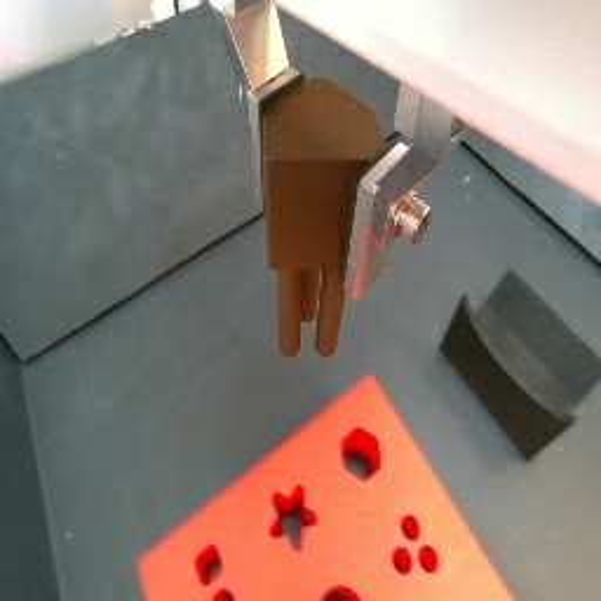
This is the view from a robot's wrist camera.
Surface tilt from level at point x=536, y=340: 54 degrees
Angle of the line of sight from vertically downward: 36 degrees
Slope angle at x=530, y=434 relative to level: 90 degrees
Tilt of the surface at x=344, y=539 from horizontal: 0 degrees
